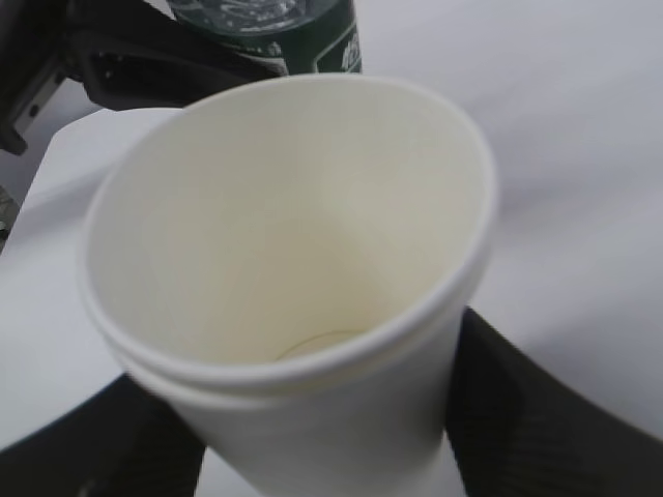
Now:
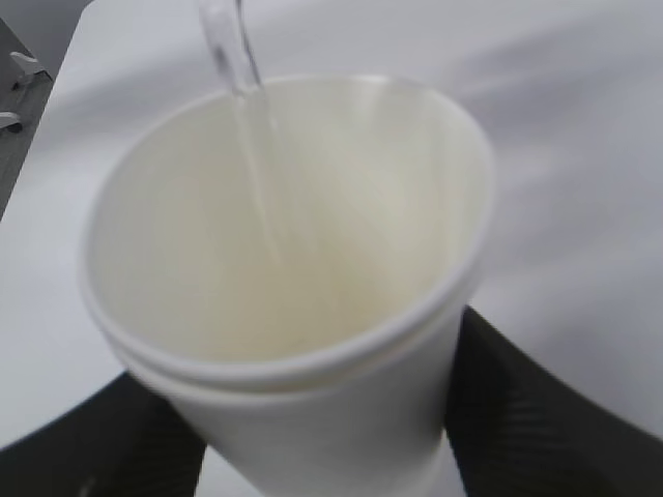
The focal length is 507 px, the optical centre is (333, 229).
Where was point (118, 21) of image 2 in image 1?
[90, 135]
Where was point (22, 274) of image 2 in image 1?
[7, 337]
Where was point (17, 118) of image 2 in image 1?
out of view
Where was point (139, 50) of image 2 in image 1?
[113, 151]
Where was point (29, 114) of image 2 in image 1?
out of view
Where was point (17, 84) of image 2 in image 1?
out of view
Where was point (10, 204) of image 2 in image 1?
out of view
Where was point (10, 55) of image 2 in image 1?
out of view
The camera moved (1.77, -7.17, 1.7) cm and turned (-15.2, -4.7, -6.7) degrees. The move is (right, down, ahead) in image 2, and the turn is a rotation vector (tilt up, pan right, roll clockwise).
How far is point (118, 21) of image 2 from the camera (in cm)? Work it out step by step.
Same point in image 1: (90, 135)
Lens distortion: small
Corrected for the turn = (90, 135) rotated by (15.2, 4.7, 6.7) degrees = (140, -37)
Shift in y = -37 − 21 = -58 px
Pixels from centre = -37 − 229 = -266 px
Depth = (focal length × move down − pixels from centre × move ahead) ÷ shift = (507 × (-7.17) − (-266) × 1.7) ÷ (-58) = (-3635.19 − (-452.2)) ÷ (-58) = -3182.99 ÷ (-58) = 54.9 cm
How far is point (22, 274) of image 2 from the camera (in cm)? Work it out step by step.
Same point in image 1: (7, 337)
Lens distortion: small
Corrected for the turn = (7, 337) rotated by (15.2, 4.7, 6.7) degrees = (64, 165)
Shift in y = 165 − 274 = -109 px
Pixels from centre = 165 − 229 = -64 px
Depth = (focal length × move down − pixels from centre × move ahead) ÷ shift = (507 × (-7.17) − (-64) × 1.7) ÷ (-109) = (-3635.19 − (-108.8)) ÷ (-109) = -3526.39 ÷ (-109) = 32.4 cm
